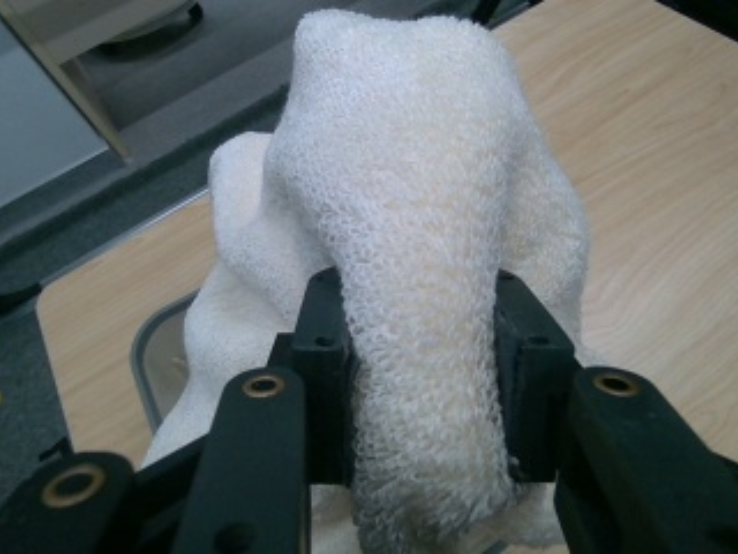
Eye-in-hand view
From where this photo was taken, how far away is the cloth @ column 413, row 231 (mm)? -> It's roughly 88 mm from the lens.
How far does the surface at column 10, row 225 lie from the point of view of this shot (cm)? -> About 139.0 cm.
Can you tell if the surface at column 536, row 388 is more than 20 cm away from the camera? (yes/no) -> no
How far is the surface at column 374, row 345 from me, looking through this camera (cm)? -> I'd estimate 8.5 cm.
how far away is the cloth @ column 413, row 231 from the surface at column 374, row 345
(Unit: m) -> About 0.021 m, straight-line.
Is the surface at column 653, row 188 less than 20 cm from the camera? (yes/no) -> no
